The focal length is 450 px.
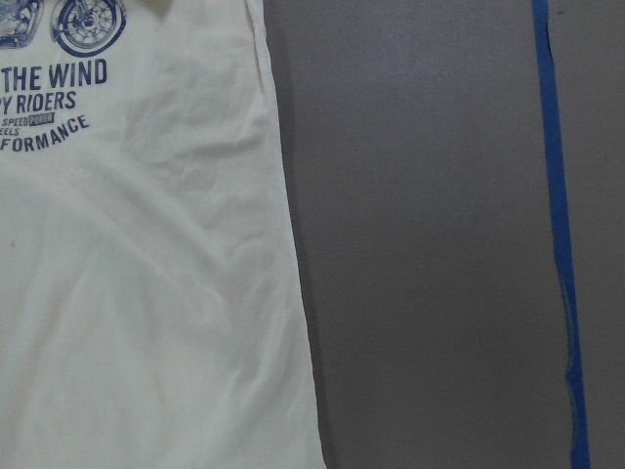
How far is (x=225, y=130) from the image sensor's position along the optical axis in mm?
285

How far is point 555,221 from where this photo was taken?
0.865ft

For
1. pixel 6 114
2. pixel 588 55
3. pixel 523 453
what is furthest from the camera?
pixel 6 114

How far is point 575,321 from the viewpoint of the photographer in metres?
0.255

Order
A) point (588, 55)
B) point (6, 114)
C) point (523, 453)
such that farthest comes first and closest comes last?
point (6, 114), point (588, 55), point (523, 453)

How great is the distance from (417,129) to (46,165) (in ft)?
0.778

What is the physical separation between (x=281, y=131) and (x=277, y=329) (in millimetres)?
122

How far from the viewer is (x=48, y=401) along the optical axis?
266 mm

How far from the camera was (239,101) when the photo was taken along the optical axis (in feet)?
0.943

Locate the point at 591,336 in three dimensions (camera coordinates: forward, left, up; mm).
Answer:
(253, -156, -58)

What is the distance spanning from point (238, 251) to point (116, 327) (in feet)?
0.282

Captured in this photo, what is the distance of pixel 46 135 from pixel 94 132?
33 millimetres

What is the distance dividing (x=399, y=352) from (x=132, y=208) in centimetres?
18.4

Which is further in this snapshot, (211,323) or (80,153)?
(80,153)

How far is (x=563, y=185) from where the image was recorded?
26.6 centimetres

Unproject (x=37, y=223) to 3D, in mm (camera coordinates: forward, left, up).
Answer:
(283, 173, 6)

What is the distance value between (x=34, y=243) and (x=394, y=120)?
23.6 centimetres

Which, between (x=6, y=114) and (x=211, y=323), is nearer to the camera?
(x=211, y=323)

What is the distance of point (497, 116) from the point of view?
27.5 cm

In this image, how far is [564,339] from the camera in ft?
0.833

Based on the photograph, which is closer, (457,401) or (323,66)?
(457,401)

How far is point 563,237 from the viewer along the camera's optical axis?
0.859ft

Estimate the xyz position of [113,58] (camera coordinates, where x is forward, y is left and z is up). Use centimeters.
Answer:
(29.9, 13.3, 11.6)
